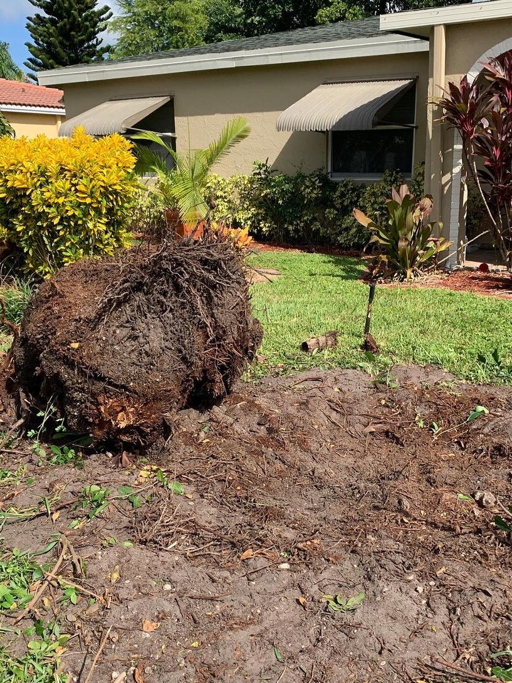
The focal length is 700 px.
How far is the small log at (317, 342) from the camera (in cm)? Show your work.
Endpoints: (300, 348), (338, 334)
True size ≈ 35.3 cm
Size in pixels = √((338 - 300)² + (348 - 334)²) = 40 px
Distance = focal length · true size / size in pixels = 700 · 35.3 / 40 = 617.7 cm
